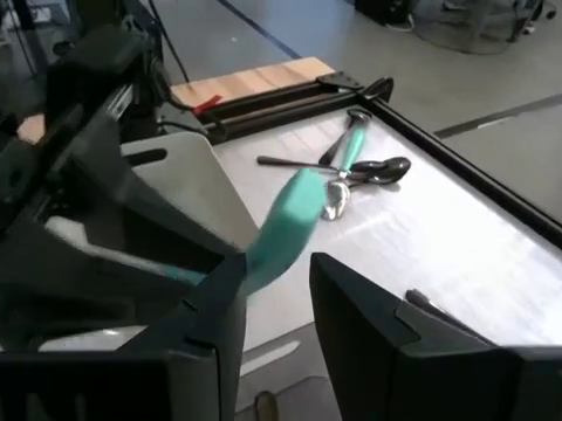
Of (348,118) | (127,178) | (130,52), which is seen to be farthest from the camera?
(348,118)

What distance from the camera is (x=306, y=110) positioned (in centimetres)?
60.2

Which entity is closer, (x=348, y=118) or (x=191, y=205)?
(x=191, y=205)

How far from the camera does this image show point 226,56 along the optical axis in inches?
107.56

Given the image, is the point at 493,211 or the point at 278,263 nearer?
the point at 278,263

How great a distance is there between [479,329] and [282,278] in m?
0.190

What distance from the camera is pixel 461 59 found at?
297.7 cm

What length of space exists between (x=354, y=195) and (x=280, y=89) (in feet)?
0.816

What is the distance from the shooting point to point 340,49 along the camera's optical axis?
2.959 metres

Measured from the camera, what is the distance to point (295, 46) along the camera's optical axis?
9.635ft

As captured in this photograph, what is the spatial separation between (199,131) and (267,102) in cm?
16.1

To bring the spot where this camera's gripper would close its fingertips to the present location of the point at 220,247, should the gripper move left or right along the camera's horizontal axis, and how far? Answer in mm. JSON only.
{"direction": "left", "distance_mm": 24}

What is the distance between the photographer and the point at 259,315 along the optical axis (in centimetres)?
36.0

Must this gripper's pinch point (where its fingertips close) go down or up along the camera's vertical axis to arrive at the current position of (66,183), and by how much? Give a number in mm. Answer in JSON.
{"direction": "up", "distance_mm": 28}

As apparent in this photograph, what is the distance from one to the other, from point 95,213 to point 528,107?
2982 millimetres

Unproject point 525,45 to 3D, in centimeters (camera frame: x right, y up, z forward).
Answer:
(198.8, 135.5, 326.3)

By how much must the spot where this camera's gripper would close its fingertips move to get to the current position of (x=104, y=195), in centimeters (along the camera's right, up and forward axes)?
(-6.3, 2.4, 1.9)

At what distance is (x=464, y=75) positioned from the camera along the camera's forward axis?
9.139 ft

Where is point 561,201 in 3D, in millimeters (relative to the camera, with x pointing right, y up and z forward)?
(1326, 42, 1909)

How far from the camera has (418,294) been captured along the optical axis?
0.393 m

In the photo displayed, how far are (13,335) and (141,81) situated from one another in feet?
0.413

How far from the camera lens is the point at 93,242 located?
15.4 cm

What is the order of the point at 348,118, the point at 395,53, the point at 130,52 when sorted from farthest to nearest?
the point at 395,53 → the point at 348,118 → the point at 130,52

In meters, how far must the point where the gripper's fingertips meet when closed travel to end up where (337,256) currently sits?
0.315

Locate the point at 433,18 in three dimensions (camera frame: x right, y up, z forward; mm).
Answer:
(1325, 1680, 3425)

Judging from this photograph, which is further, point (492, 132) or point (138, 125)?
point (492, 132)

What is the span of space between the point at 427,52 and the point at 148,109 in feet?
10.107
